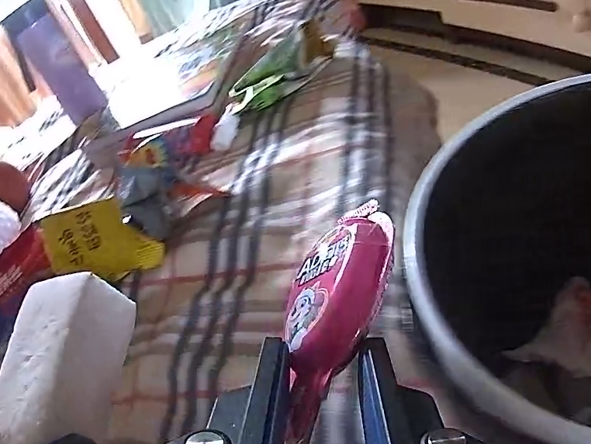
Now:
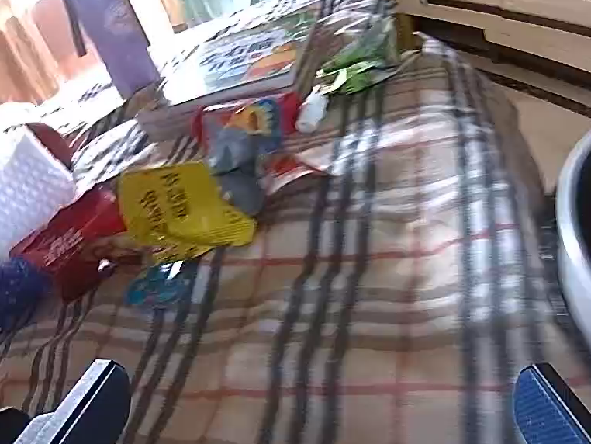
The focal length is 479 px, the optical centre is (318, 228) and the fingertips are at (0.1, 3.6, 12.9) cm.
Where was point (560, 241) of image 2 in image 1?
[403, 252]
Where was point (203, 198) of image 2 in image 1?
[113, 230]
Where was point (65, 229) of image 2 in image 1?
[8, 266]
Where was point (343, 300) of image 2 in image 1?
[230, 312]
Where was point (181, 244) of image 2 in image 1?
[100, 271]
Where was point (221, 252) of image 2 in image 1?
[138, 274]
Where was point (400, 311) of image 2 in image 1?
[275, 320]
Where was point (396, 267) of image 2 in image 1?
[277, 279]
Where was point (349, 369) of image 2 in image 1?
[227, 374]
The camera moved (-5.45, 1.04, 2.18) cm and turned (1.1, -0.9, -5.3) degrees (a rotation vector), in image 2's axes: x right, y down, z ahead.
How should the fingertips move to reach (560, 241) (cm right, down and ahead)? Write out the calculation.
In image 1: (403, 252)
Lens distortion: too large to triangulate
Estimated depth ~ 17.1 cm
Right of the camera ~ 9.5 cm
Down from the camera ~ 0.5 cm
From the fingertips = (right, down, depth) - fingertips = (9.5, 0.5, 17.1) - (0.1, 3.6, 12.9) = (9.4, -3.1, 4.2) cm
Between the fingers? no
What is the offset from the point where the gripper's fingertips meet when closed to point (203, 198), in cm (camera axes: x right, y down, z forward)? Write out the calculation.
In image 1: (113, 230)
Lens distortion: too large to triangulate
Estimated depth ~ 23.1 cm
Right of the camera ~ -5.7 cm
Down from the camera ~ -1.5 cm
From the fingertips = (right, down, depth) - fingertips = (-5.7, -1.5, 23.1) - (0.1, 3.6, 12.9) = (-5.8, -5.1, 10.2) cm
Between the fingers? no
